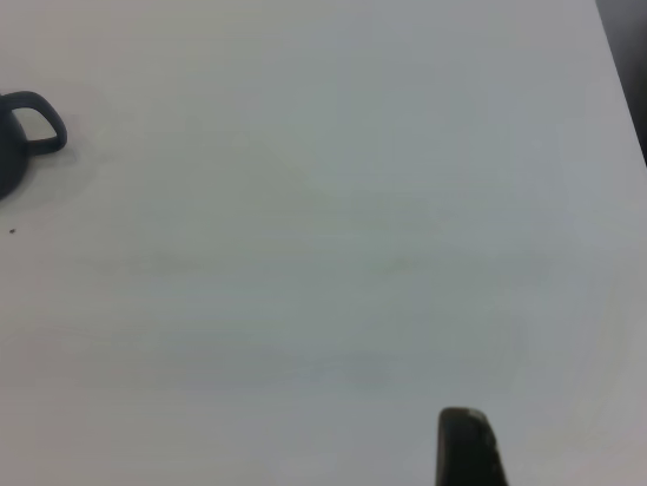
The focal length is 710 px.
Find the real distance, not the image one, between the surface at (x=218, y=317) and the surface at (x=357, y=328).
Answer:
10.2cm
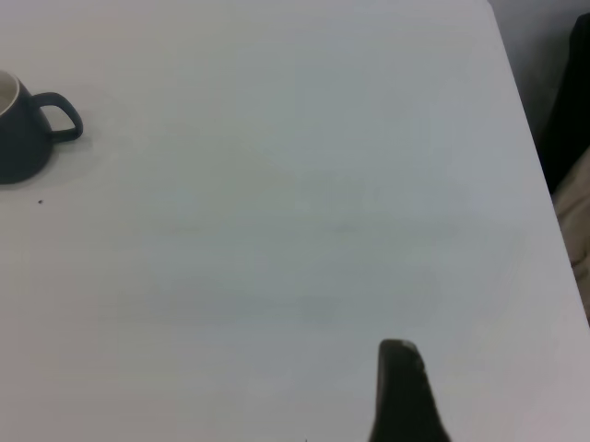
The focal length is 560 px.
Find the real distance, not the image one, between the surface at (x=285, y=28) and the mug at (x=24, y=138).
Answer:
33.2cm
